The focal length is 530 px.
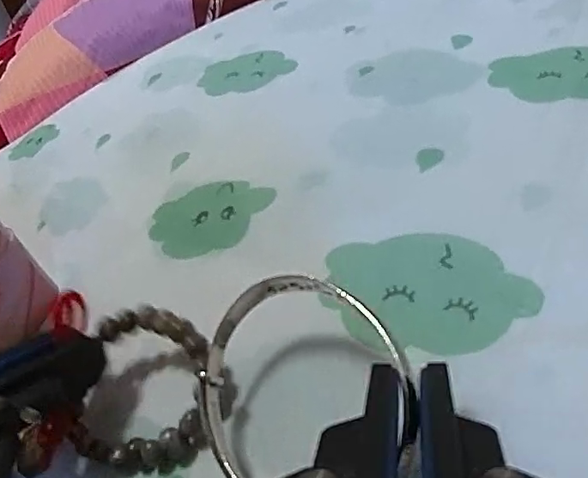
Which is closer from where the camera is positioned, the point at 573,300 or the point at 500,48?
the point at 573,300

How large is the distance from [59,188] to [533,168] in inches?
10.77

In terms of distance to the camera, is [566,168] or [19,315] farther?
[19,315]

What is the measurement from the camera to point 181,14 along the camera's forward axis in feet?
2.576

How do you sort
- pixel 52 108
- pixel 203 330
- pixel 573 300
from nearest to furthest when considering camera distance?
pixel 573 300
pixel 203 330
pixel 52 108

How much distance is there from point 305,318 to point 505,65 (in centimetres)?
14.5

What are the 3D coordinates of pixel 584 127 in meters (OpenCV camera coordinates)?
(0.107, -0.043, 0.172)

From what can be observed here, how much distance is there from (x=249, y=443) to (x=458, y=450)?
0.269 ft

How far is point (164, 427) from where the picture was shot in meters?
0.163

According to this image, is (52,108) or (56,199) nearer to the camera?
(56,199)

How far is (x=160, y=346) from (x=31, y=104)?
2.487ft

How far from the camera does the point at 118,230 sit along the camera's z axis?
0.253 m

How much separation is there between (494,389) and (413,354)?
27mm

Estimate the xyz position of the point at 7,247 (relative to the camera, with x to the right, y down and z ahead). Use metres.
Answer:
(-0.132, 0.003, 0.215)

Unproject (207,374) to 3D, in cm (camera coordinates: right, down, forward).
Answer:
(-2.6, 3.9, 15.0)

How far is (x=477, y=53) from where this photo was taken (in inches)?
9.05

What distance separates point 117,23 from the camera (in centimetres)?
78.2

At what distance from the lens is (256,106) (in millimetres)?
275

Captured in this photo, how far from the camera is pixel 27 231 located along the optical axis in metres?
0.297

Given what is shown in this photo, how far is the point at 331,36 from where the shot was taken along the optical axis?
298 mm

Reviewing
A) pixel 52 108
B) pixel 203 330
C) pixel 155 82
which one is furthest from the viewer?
pixel 52 108

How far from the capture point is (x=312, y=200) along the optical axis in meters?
0.207

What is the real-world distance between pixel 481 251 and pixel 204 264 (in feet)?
0.353
